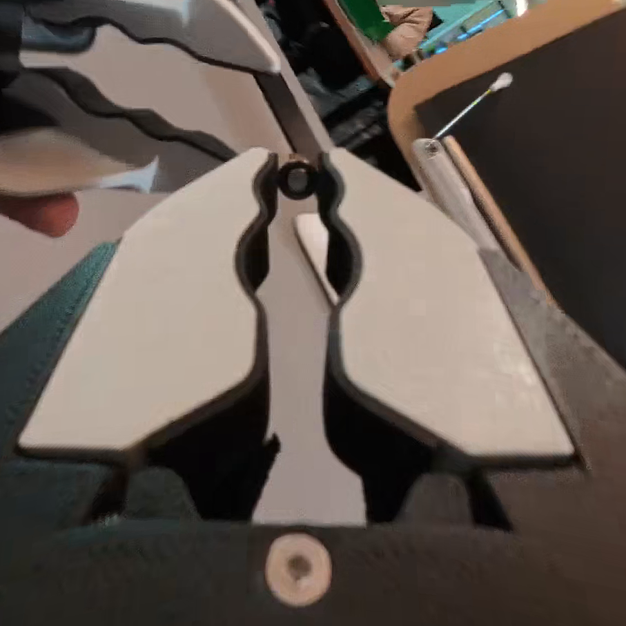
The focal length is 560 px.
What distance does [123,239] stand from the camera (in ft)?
0.313

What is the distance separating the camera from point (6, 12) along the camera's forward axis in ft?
0.498

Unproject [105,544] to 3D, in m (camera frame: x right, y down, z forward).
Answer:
(-0.020, 0.020, 0.058)

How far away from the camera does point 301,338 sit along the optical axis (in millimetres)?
411

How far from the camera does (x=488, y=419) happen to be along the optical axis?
7.4cm

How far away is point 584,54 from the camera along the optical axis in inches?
17.17

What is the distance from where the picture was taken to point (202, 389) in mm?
75

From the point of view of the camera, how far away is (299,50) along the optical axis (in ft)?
6.081

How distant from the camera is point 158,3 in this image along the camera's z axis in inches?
5.21

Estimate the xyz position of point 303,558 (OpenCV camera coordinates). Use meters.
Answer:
(-0.001, 0.022, 0.059)

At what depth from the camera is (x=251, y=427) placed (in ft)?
0.258

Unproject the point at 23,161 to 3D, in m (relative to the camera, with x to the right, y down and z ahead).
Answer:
(-0.079, -0.042, 0.144)
